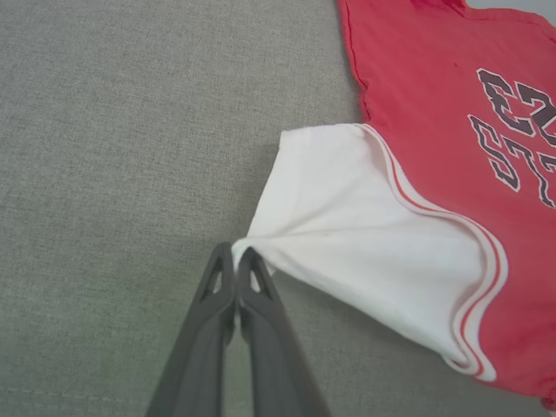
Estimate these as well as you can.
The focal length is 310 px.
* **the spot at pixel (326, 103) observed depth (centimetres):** 23.6
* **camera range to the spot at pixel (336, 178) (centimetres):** 18.5
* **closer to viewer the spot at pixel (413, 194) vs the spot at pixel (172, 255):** spot at pixel (172, 255)
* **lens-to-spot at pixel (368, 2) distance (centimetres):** 30.1
